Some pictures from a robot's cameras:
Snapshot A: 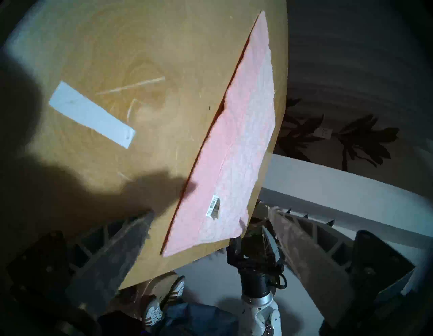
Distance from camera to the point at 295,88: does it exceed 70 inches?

no

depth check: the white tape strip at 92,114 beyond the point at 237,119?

no

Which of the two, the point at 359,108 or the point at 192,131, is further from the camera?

the point at 359,108

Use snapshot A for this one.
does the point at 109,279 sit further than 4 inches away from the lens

no

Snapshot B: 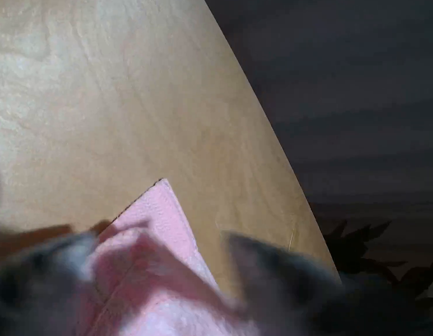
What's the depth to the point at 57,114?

about 5.1 inches

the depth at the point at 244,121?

about 11.3 inches

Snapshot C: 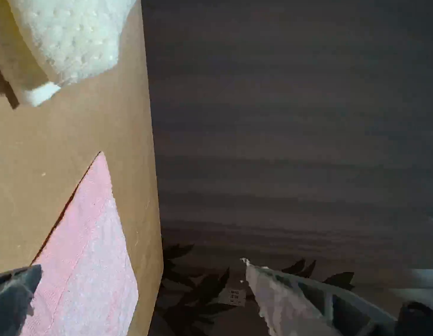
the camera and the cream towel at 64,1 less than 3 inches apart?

no

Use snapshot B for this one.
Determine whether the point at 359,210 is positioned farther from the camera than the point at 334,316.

yes

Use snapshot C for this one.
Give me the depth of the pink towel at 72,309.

about 9.9 inches

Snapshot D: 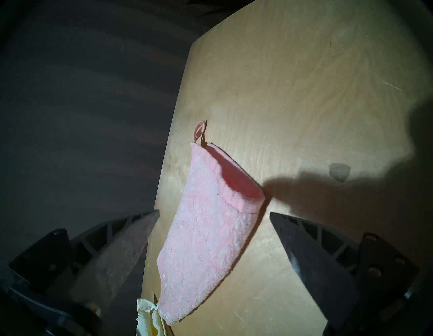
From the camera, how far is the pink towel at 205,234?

about 9.4 inches

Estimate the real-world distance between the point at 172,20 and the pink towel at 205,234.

about 41.9 inches

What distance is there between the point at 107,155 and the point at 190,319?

about 35.0 inches

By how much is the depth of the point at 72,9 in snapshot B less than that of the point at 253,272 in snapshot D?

1.1 inches

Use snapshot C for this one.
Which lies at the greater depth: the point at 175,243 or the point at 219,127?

the point at 175,243

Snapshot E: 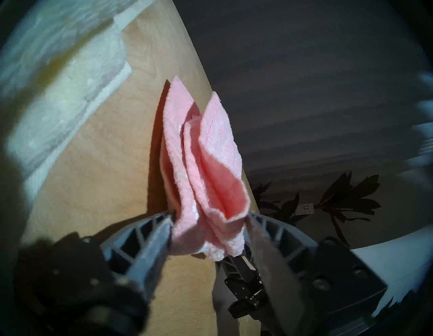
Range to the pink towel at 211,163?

about 4.9 inches

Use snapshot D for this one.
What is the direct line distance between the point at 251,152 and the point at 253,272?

about 5.1 inches

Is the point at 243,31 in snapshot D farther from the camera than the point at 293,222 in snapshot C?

no

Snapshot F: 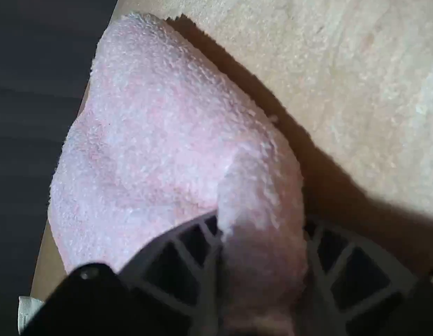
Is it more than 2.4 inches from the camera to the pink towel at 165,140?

yes

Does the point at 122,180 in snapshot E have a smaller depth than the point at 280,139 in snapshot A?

yes

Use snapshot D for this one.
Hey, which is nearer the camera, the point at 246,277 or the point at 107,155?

the point at 246,277

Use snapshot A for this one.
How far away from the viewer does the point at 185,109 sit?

about 4.9 inches

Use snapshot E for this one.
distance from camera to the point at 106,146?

about 3.7 inches

